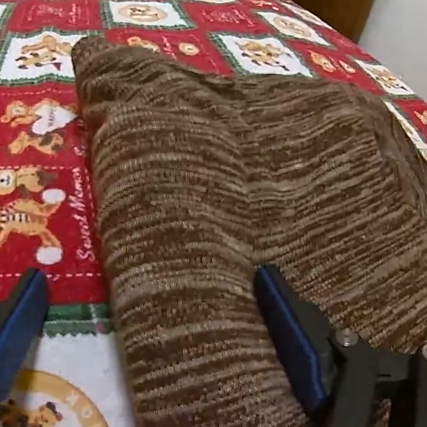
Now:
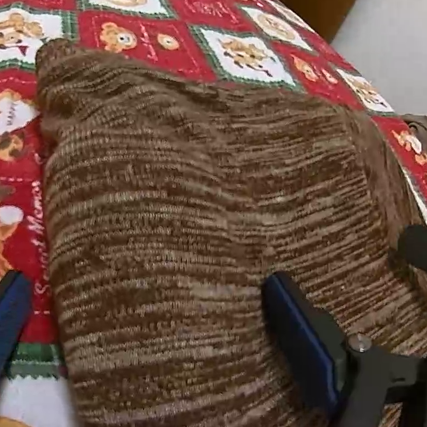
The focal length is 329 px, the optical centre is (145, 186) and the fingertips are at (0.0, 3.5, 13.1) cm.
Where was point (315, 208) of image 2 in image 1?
[332, 166]
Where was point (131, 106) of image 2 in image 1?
[165, 89]
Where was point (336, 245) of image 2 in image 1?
[353, 199]
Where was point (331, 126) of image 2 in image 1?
[339, 99]
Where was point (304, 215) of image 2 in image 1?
[321, 173]
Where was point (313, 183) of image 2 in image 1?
[327, 147]
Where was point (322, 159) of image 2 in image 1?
[333, 126]
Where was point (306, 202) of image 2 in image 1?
[322, 163]
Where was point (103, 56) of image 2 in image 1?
[133, 49]
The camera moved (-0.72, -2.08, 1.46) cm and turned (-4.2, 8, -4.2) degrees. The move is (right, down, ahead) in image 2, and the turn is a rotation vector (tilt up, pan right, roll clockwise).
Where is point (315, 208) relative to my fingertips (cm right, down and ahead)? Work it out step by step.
Match in image 1: (332, 166)
Lens distortion: noticeable, but triangulation still works here
With the camera's turn undone = (332, 166) rotated by (4.2, -8, 4.2) degrees = (278, 155)
Shift in y = 155 - 208 = -53 px
Pixels from centre = 155 - 186 = -31 px
Depth = (focal length * move down - pixels from centre * move ahead) / shift = (329 * (-2.08) - (-31) * 1.46) / (-53) = (-684.32 - (-45.26)) / (-53) = -639.06 / (-53) = 12.1 cm
Right of the camera ≈ 6.9 cm
Down from the camera ≈ 0.9 cm
From the fingertips = (right, down, depth) - fingertips = (6.9, 0.9, 12.1) - (0.0, 3.5, 13.1) = (6.9, -2.6, -1.0) cm
Between the fingers? no
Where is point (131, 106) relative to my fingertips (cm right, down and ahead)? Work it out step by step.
Match in image 1: (165, 89)
Lens distortion: small
With the camera's turn undone = (165, 89) rotated by (4.2, -8, 4.2) degrees = (127, 62)
Shift in y = 62 - 106 = -44 px
Pixels from centre = 62 - 186 = -124 px
Depth = (focal length * move down - pixels from centre * move ahead) / shift = (329 * (-2.08) - (-124) * 1.46) / (-44) = (-684.32 - (-181.04)) / (-44) = -503.28 / (-44) = 11.4 cm
Right of the camera = (x - centre x) * depth / focal length = (131 - 145) * 11.4 / 329 = -0.5 cm
Down from the camera = (y - centre y) * depth / focal length = (106 - 186) * 11.4 / 329 = -2.8 cm
From the fingertips = (right, down, depth) - fingertips = (-0.5, -2.8, 11.4) - (0.0, 3.5, 13.1) = (-0.5, -6.3, -1.7) cm
Between the fingers? no
